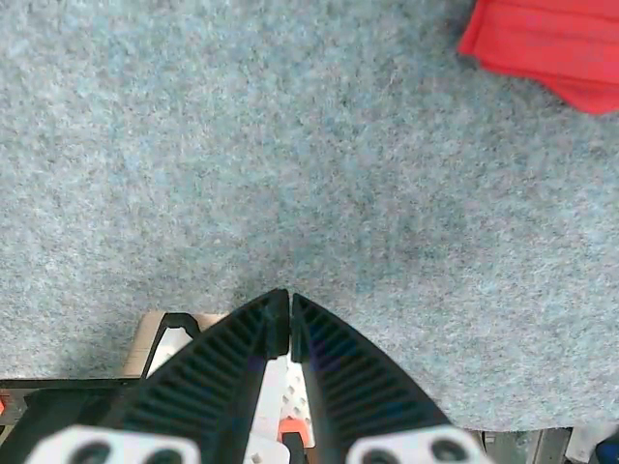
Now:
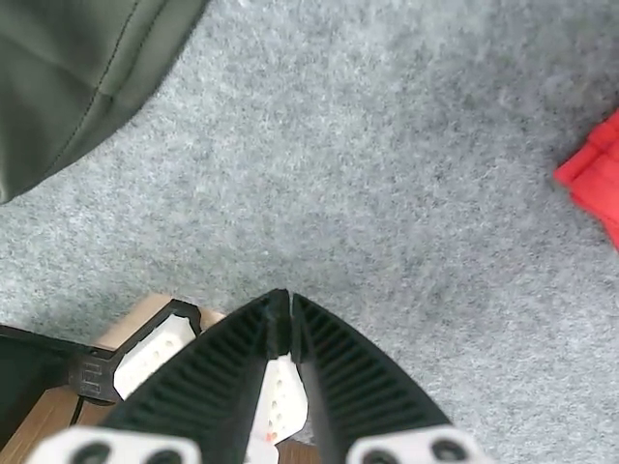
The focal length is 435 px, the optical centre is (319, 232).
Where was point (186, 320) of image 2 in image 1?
[181, 330]
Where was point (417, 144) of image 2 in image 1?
[304, 76]
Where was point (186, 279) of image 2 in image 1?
[162, 290]
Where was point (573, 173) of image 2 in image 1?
[471, 38]
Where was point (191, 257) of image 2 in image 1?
[157, 267]
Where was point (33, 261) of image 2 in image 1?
[37, 314]
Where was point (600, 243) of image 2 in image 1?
[561, 108]
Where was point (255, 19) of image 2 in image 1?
[97, 18]
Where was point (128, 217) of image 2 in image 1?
[88, 248]
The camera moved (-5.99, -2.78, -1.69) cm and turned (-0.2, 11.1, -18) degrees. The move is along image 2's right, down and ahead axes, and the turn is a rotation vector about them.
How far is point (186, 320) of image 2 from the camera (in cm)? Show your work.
Match in image 1: (181, 330)
Lens distortion: small
Without the rotation = (181, 330) rotated by (0.2, -11.1, 18) degrees = (56, 272)
Disparity in x = 56 - 186 = -130 px
Pixels from centre = 56 - 319 = -263 px
Depth = (focal length · move right - pixels from centre · move ahead) / disparity = (435 · (-5.99) - (-263) · (-1.69)) / (-130) = (-2605.65 - 444.47) / (-130) = -3050.12 / (-130) = 23.5 cm
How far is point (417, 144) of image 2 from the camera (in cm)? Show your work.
Match in image 1: (304, 76)
Lens distortion: small
Without the rotation = (304, 76) rotated by (0.2, -11.1, 18) degrees = (270, 62)
Disparity in x = 270 - 417 = -147 px
Pixels from centre = 270 - 319 = -49 px
Depth = (focal length · move right - pixels from centre · move ahead) / disparity = (435 · (-5.99) - (-49) · (-1.69)) / (-147) = (-2605.65 - 82.81) / (-147) = -2688.46 / (-147) = 18.3 cm
